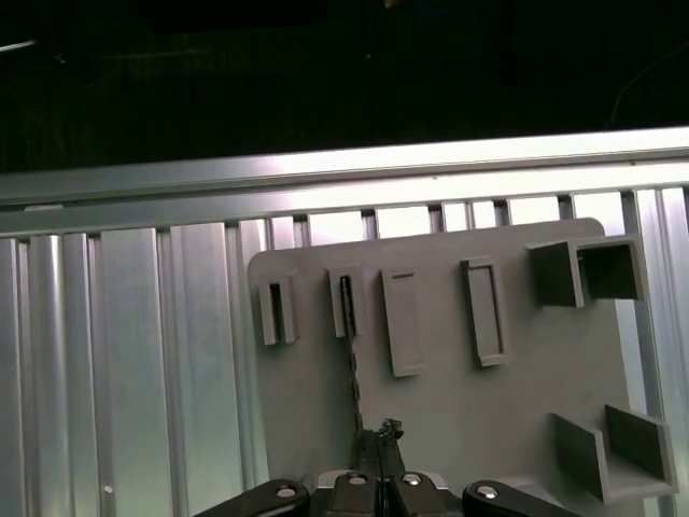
Depth estimate for the spot at 588,36, please.
108.8 centimeters

What's the distance to the spot at 311,54 from the camera position?
104.7 centimeters

How far is the spot at 584,404 from the spot at 336,222?
17.5 centimeters

